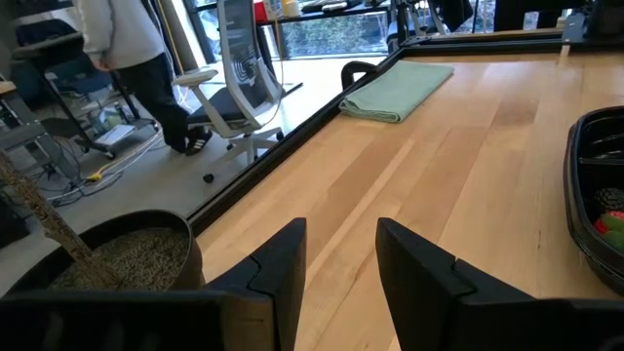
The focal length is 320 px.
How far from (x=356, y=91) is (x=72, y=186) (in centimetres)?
289.3

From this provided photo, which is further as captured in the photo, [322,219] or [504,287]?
[322,219]

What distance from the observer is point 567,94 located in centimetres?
46.3

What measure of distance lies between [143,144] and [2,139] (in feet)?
3.152

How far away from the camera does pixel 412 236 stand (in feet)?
0.289

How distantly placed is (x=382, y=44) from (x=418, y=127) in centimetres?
326.9

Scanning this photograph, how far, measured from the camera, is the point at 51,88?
2.871 meters

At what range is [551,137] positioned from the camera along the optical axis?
1.268 ft

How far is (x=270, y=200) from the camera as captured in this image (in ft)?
1.296

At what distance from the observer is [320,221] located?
34.5cm

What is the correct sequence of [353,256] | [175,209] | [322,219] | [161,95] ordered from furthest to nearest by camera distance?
1. [161,95]
2. [175,209]
3. [322,219]
4. [353,256]

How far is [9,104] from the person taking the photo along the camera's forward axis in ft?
7.528

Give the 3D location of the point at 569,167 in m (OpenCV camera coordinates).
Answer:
(0.218, -0.010, 0.267)

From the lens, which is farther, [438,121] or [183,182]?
[183,182]

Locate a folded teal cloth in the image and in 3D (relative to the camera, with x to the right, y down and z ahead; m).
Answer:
(397, 92), at (0.146, -0.153, 0.559)

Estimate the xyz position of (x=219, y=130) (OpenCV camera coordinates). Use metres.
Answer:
(-0.539, -0.275, 1.791)

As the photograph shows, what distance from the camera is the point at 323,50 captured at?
3.695 metres

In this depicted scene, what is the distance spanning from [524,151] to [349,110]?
0.877 ft
